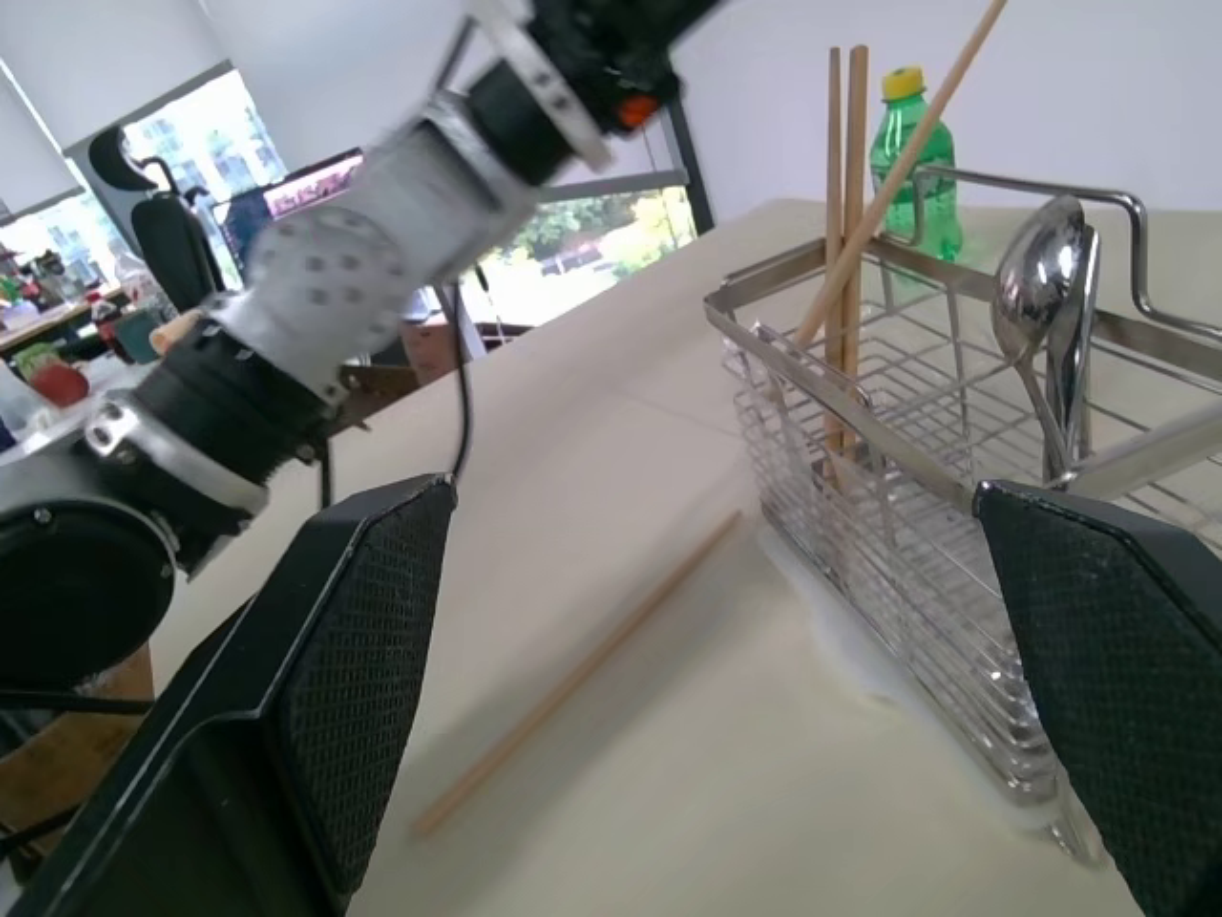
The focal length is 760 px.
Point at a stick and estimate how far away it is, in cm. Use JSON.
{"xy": [468, 784], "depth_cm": 32.8}
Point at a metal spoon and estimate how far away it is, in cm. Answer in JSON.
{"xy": [1041, 266], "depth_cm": 22.5}
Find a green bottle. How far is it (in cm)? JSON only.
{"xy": [892, 128], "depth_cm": 56.6}
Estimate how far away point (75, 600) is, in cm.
23.3
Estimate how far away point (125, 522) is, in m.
0.238
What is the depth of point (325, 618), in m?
0.064
